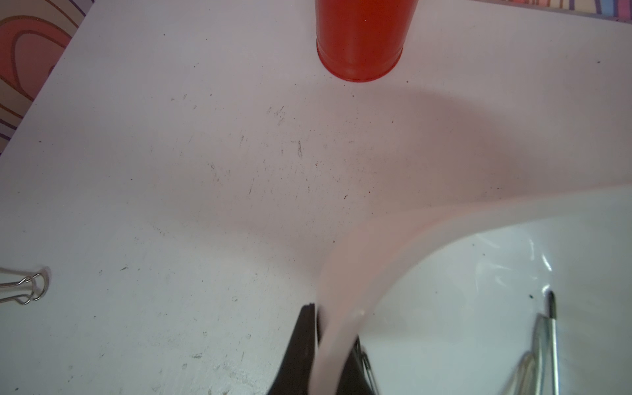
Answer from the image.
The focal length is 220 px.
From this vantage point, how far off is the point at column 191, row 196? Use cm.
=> 20.8 centimetres
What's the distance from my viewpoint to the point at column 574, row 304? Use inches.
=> 6.3 inches
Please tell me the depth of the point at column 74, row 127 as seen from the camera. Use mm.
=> 235 millimetres
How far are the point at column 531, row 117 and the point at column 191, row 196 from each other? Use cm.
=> 33.0 centimetres
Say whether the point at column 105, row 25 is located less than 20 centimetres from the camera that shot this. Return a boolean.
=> false
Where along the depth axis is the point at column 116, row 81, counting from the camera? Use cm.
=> 24.7 centimetres
